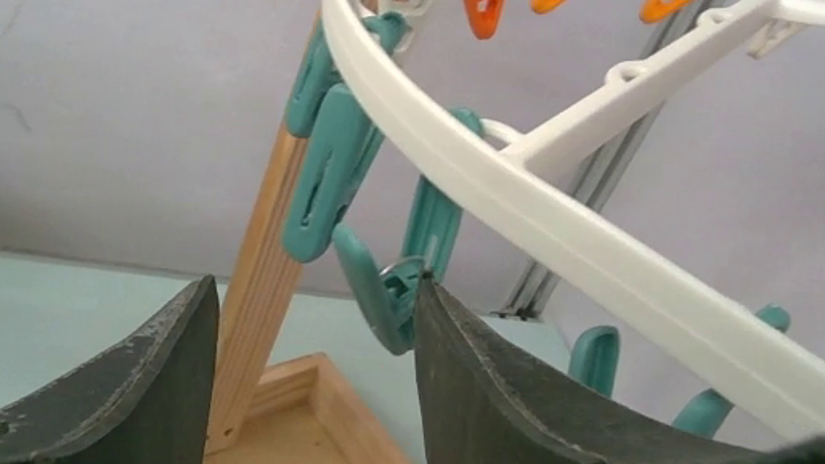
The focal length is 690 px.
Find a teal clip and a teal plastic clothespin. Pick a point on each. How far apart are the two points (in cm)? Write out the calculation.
Teal clip: at (384, 288), depth: about 17.3 cm
Teal plastic clothespin: at (347, 138), depth: about 19.3 cm
Offset in the image plane: about 4.0 cm
Depth offset = 19.3 - 17.3 = 2.0 cm
Straight-line distance = sqrt(offset in the image plane^2 + depth offset^2) = sqrt(4.0^2 + 2.0^2) = 4.5 cm
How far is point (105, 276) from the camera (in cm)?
69.0
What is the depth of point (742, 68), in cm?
61.7
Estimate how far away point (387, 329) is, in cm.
18.5
